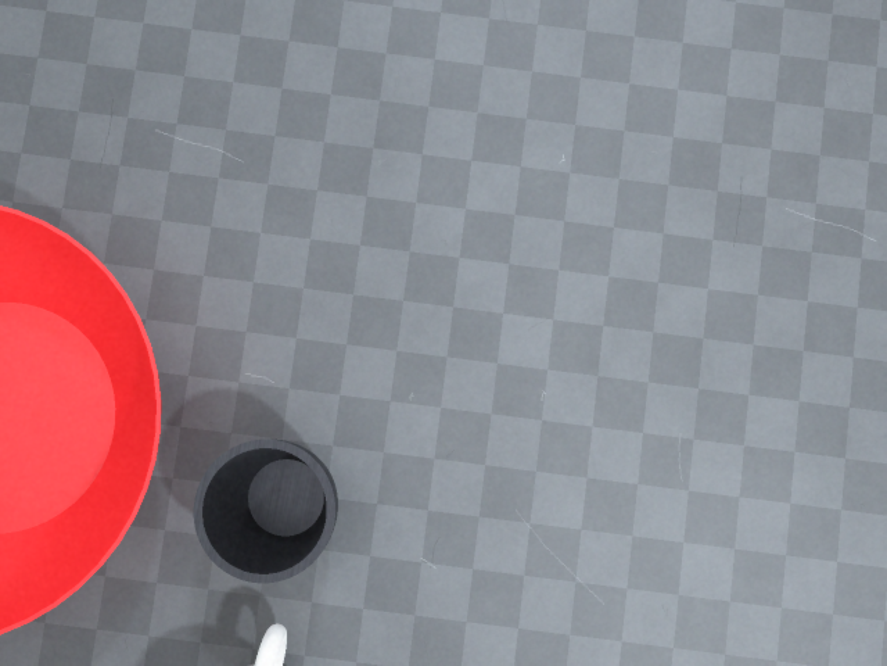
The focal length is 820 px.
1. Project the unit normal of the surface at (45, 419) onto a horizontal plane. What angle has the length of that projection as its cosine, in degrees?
90
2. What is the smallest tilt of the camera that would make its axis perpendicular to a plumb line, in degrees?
85
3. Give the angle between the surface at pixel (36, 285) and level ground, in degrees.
46
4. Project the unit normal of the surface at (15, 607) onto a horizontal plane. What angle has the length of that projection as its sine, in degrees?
60
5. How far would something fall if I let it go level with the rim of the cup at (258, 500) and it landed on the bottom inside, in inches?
2.3
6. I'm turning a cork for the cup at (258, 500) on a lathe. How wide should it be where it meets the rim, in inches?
2.5
